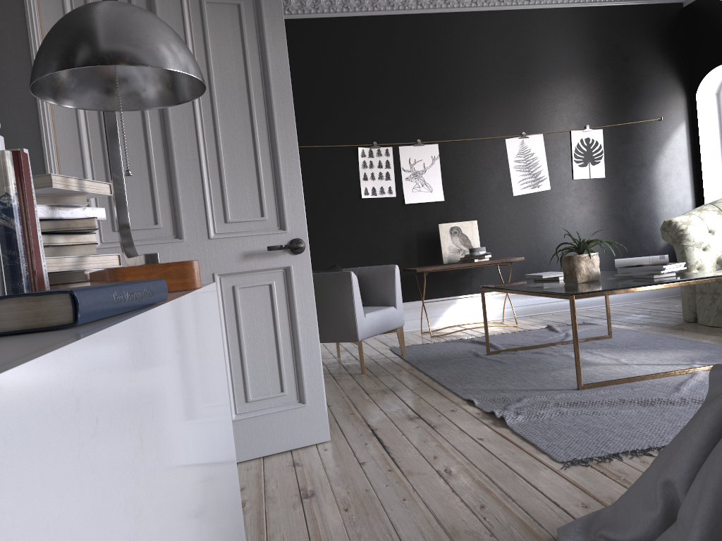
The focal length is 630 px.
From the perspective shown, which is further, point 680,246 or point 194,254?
point 680,246

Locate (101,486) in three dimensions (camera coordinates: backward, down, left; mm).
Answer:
(-374, 122, 155)

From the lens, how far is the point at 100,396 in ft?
1.29

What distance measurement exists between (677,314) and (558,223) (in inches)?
68.7

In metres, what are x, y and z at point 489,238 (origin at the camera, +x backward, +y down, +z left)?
(-7.19, -0.51, -1.48)

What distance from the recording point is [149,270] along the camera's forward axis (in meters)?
1.16

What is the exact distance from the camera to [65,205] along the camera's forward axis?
1414 millimetres

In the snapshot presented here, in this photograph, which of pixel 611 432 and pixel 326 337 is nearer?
pixel 611 432

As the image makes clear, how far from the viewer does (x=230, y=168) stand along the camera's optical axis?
2.94 meters

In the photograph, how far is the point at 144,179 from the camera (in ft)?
9.13

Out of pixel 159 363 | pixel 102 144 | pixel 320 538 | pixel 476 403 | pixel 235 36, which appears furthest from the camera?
pixel 476 403

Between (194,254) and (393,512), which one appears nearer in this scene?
(393,512)

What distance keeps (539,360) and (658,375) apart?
1.01 meters

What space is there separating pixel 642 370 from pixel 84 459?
13.4 ft

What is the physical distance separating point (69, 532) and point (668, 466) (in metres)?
1.66

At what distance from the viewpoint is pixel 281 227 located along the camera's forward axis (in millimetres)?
3044

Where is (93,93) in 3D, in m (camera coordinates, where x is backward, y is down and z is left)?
(-1.35, -0.41, 0.58)

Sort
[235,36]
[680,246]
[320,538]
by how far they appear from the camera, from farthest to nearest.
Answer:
[680,246]
[235,36]
[320,538]

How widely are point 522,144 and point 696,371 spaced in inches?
162

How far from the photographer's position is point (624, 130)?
293 inches

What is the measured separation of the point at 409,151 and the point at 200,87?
230 inches

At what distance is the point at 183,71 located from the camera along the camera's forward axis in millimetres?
1169

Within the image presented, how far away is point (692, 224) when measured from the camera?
5.60m
